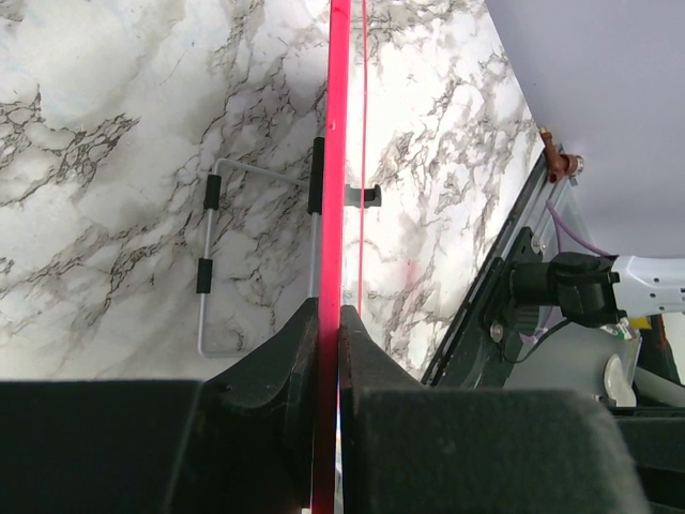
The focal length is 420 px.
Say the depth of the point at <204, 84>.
0.327 meters.
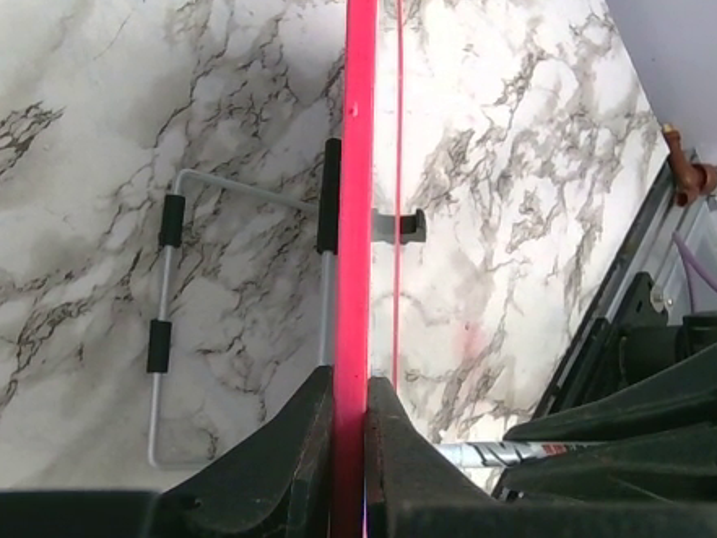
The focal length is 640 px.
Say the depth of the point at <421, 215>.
0.409 meters.
